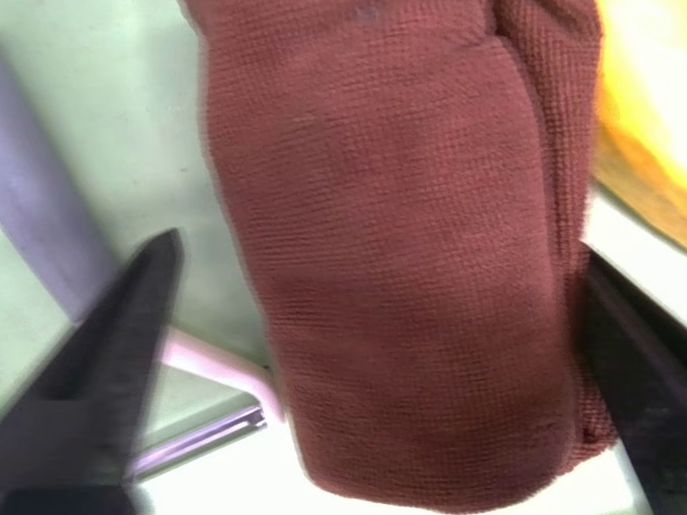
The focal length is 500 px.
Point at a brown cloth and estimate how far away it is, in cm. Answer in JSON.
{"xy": [401, 91], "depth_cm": 8.6}
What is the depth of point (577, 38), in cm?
9.5
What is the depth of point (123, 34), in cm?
13.6
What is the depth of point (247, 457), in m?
0.162
